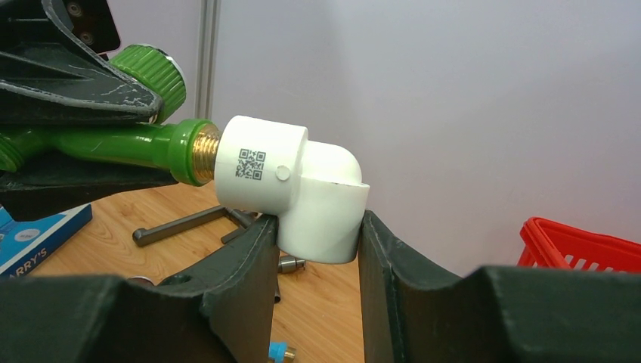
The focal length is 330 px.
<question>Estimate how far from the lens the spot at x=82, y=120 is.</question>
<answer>Around 12.1 cm.</answer>
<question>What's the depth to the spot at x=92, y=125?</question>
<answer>Around 12.8 cm.</answer>
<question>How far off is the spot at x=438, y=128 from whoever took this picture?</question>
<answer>Around 55.7 cm.</answer>
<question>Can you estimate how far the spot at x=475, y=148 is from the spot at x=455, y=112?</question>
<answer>Around 6.9 cm.</answer>
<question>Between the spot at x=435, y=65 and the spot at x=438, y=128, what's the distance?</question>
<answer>Around 10.4 cm.</answer>
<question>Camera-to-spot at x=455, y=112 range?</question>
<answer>Around 53.7 cm.</answer>
